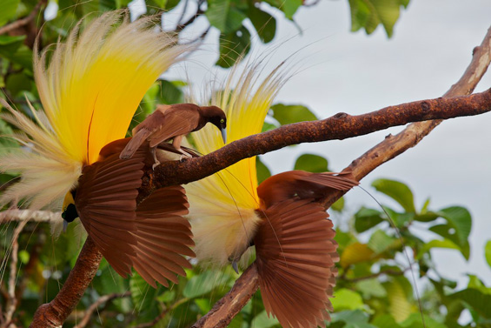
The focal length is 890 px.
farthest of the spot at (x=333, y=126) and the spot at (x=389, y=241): spot at (x=389, y=241)
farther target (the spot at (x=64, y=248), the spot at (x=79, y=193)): spot at (x=64, y=248)
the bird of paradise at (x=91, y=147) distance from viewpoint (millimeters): 1014
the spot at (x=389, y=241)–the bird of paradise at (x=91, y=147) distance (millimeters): 1089
